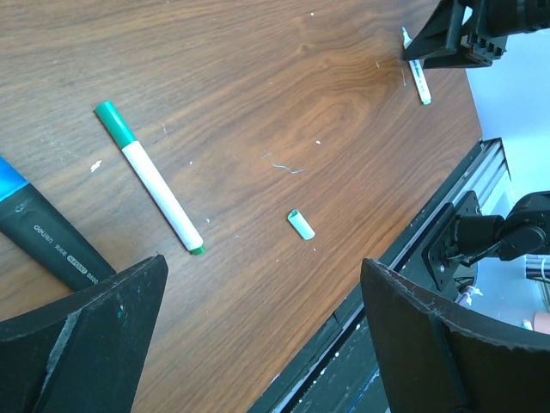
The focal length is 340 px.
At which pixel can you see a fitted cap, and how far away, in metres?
[114, 123], 0.218 metres

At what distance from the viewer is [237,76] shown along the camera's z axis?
292mm

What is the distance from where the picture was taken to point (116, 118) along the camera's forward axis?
0.713 ft

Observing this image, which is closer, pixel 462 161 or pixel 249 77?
pixel 249 77

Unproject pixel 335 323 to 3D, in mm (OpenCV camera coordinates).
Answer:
(59, 121, 356)

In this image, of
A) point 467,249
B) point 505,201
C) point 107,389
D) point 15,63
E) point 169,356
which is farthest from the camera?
point 505,201

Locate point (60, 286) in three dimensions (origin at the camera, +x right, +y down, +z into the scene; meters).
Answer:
(-0.134, 0.047, 0.202)

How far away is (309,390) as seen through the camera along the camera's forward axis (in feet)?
1.06

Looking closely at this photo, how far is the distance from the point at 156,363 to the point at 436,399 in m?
0.21

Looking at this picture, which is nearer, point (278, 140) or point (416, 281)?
point (278, 140)

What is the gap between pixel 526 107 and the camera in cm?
62.7

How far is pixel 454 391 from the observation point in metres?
0.07

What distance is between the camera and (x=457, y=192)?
55.9 centimetres

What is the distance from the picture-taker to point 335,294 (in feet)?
1.17

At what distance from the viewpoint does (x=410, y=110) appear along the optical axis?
1.561 feet

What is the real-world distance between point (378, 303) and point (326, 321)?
24.5 centimetres

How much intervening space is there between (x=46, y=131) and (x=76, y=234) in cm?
6.6

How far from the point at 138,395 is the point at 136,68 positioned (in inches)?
8.97
